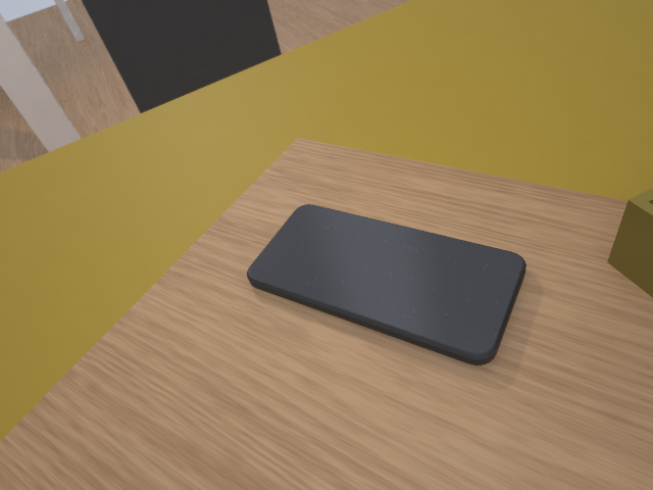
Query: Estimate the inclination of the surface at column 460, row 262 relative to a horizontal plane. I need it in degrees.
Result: 0°
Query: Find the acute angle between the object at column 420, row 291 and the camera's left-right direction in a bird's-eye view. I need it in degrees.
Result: 30°
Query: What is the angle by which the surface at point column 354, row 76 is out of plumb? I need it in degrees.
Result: 90°
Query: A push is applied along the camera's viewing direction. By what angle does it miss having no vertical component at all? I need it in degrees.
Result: 45°
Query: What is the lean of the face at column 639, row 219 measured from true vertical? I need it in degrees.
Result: 0°
